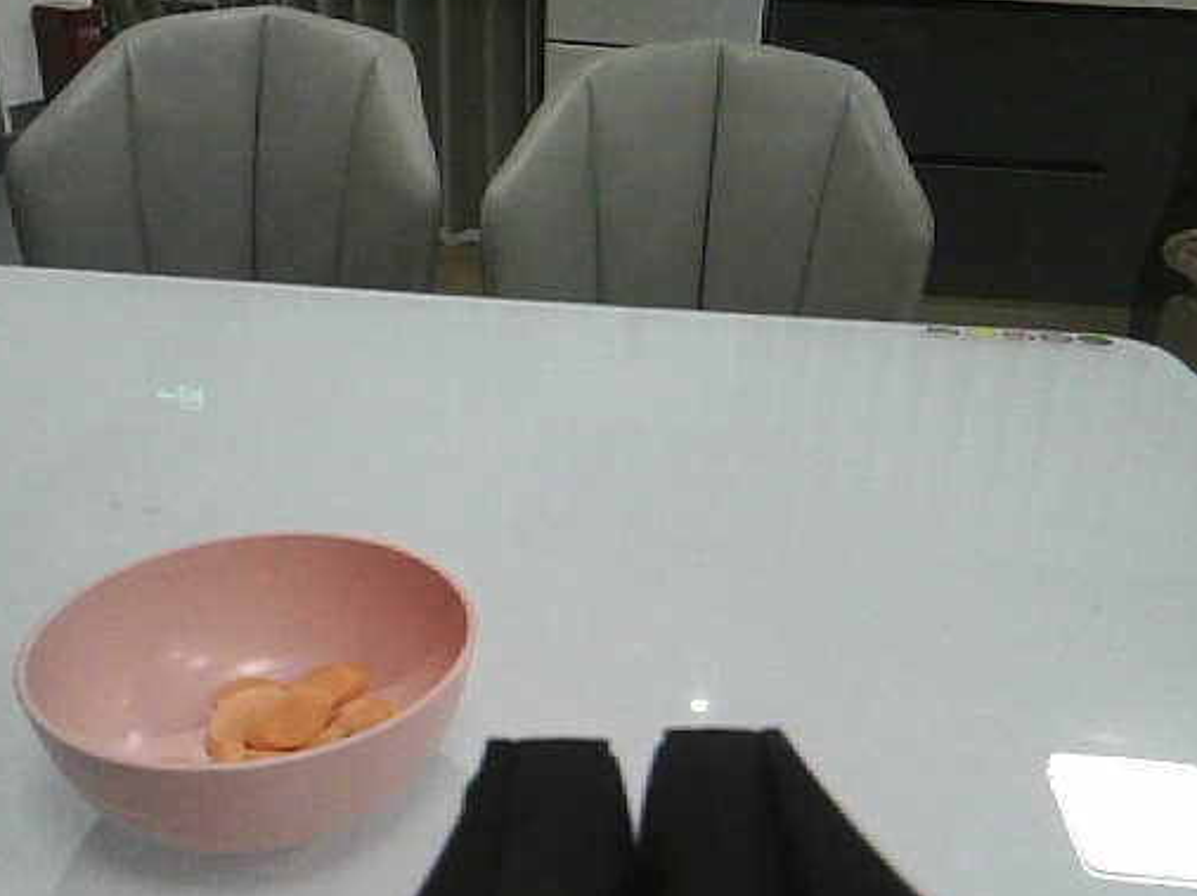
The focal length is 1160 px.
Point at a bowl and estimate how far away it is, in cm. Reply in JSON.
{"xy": [124, 670], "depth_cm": 37.0}
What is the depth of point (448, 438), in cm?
66.0
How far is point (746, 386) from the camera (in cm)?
75.9
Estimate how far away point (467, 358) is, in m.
0.787
